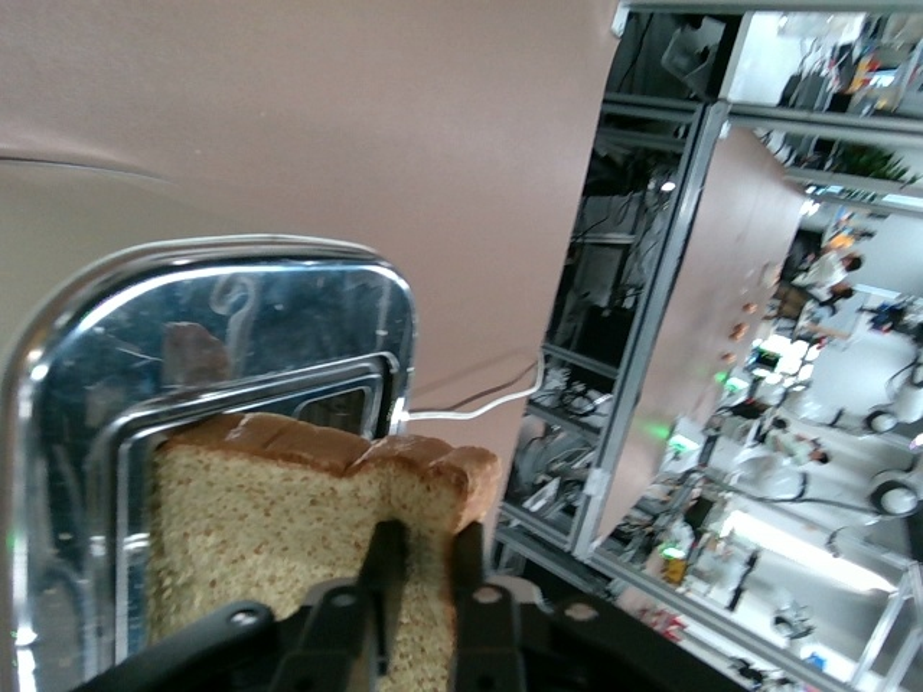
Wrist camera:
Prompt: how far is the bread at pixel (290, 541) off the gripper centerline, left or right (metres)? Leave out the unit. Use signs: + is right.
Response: -0.039

